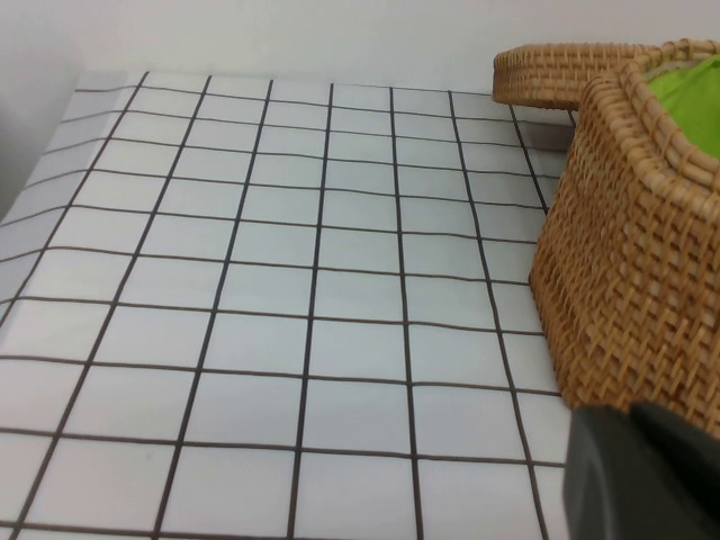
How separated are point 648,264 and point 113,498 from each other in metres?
0.262

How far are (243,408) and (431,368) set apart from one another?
0.110 meters

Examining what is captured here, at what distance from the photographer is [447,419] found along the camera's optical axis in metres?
0.364

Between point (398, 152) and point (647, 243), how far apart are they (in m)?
0.312

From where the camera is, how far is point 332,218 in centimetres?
49.8

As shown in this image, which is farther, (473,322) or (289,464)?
(473,322)

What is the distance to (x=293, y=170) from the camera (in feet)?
1.787

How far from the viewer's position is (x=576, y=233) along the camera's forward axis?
0.370 meters

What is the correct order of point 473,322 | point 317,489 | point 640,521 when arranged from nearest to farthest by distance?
point 640,521
point 317,489
point 473,322

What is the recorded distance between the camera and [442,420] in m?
0.363

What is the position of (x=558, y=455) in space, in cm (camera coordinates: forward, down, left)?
(35.4, 9.1, -10.5)

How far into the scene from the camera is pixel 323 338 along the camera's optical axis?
40.1 cm

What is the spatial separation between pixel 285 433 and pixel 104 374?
10.5cm

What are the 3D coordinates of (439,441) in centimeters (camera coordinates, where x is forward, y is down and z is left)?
(35.2, 8.4, -4.3)

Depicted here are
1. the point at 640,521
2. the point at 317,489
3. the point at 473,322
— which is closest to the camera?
the point at 640,521

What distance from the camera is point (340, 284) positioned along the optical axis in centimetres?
44.2

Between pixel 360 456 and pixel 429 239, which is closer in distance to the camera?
pixel 360 456

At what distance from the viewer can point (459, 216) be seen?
1.688 feet

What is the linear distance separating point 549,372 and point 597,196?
114 millimetres

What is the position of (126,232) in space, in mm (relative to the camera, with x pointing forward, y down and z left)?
(463, -32, 155)

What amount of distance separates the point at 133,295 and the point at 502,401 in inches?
8.96

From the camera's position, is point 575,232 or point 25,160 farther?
point 25,160

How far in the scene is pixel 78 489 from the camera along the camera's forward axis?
0.312m
